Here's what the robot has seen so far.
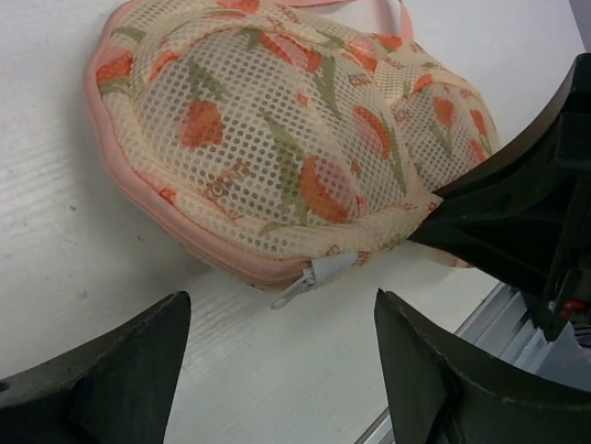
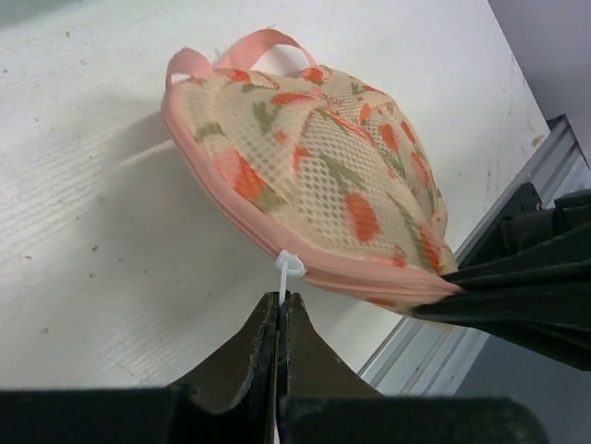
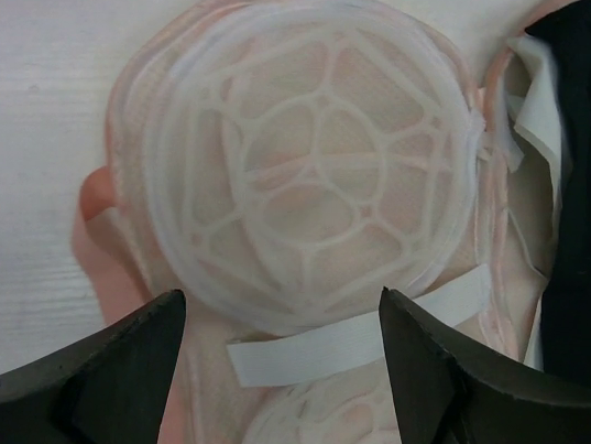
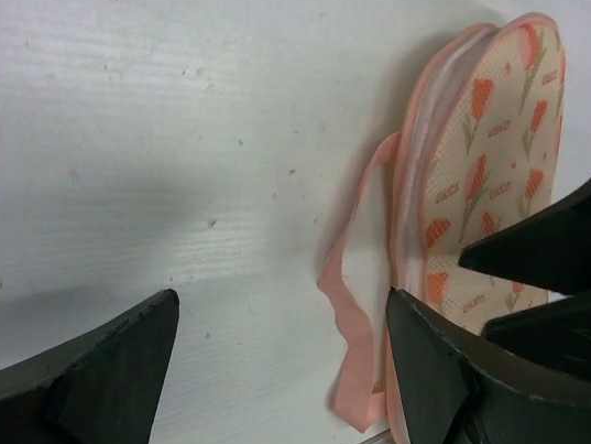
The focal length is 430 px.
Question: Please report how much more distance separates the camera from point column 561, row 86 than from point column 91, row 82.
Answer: 12.3 cm

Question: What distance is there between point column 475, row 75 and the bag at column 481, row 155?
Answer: 5.2 cm

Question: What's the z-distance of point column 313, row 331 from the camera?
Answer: 24.8 cm

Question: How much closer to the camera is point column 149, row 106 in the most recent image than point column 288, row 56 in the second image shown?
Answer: 18.4 cm

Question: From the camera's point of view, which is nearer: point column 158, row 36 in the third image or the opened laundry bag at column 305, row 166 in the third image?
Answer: point column 158, row 36 in the third image

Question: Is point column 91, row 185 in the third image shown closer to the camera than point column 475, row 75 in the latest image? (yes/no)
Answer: yes

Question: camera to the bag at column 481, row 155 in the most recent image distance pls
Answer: 25.8 cm

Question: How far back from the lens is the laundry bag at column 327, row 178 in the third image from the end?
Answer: 16.3 cm

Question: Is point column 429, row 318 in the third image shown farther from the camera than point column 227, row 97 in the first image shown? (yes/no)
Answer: no

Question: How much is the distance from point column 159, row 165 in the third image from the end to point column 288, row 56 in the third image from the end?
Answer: 15.4 cm

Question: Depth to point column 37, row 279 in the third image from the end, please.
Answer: 23.2 cm

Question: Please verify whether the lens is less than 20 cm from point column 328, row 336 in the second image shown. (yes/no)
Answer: no

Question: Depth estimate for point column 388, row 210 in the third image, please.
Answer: 21.7 cm

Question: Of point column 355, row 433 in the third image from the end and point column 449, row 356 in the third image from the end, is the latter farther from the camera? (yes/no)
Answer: yes

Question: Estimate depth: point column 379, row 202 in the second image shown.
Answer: 17.3 cm

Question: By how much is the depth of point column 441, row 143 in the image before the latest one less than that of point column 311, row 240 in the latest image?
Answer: 3.7 cm

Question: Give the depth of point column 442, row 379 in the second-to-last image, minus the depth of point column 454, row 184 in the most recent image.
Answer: -16.4 cm

